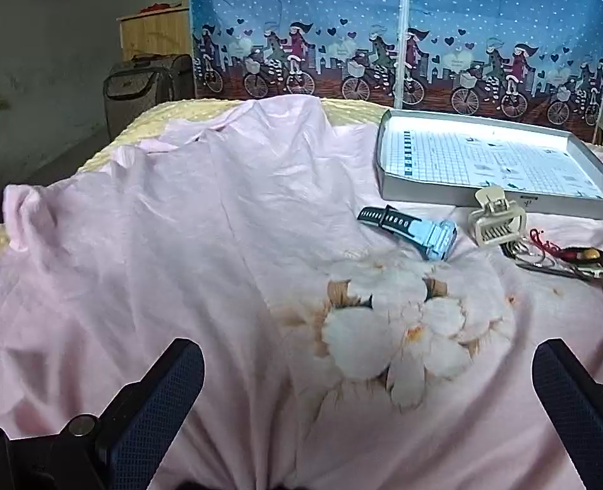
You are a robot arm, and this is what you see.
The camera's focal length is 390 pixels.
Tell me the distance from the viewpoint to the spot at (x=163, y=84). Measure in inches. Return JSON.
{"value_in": 52.3}
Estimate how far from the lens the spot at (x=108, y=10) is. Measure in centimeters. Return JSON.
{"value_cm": 203.5}
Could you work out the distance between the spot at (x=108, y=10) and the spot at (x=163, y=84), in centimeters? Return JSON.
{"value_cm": 143.9}
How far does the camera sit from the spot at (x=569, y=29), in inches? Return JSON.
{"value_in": 34.9}
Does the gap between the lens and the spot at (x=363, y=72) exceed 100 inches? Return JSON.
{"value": false}
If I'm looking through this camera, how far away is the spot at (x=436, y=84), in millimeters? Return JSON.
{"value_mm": 1129}
